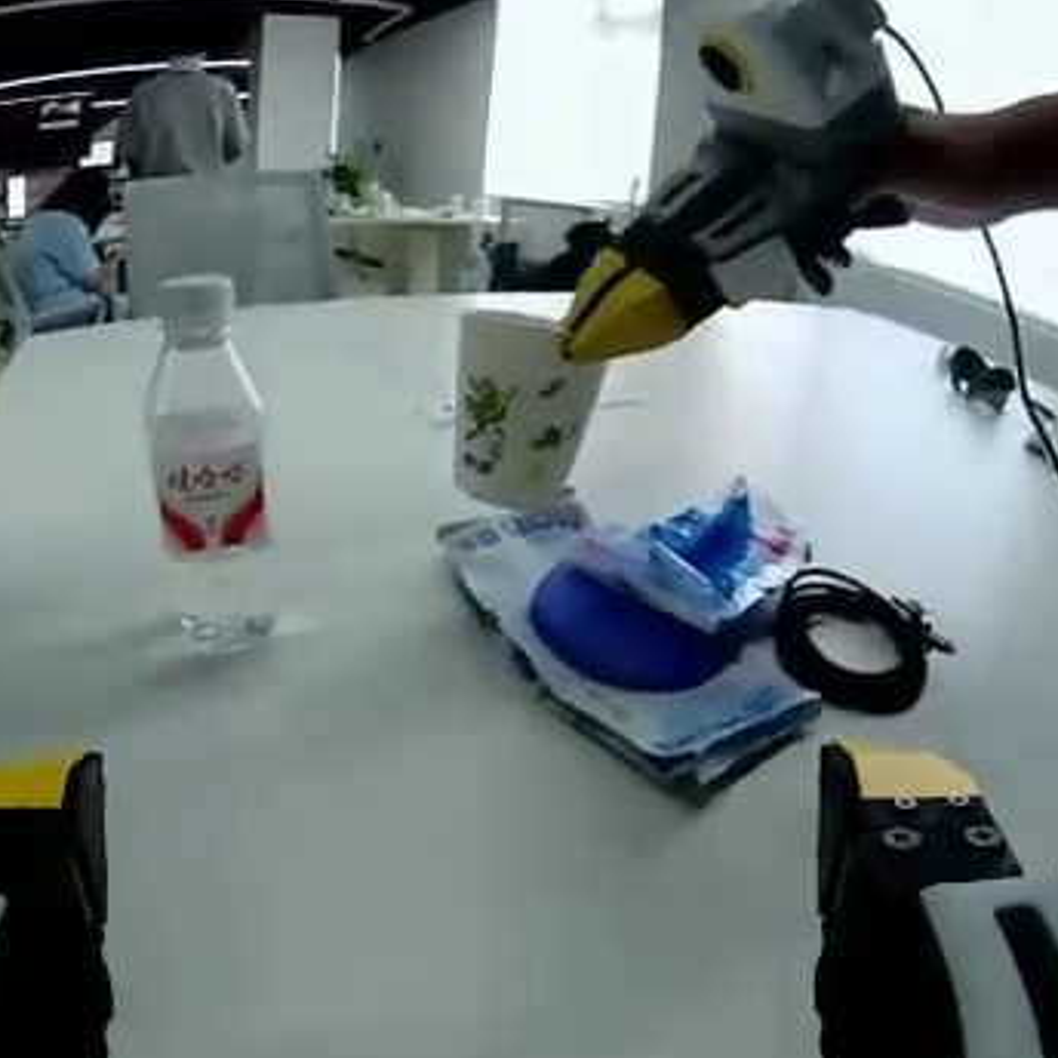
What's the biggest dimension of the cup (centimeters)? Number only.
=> 8.7
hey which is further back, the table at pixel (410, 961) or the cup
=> cup
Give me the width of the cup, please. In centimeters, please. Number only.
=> 5.8
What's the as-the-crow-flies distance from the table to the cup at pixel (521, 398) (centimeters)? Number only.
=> 21.9
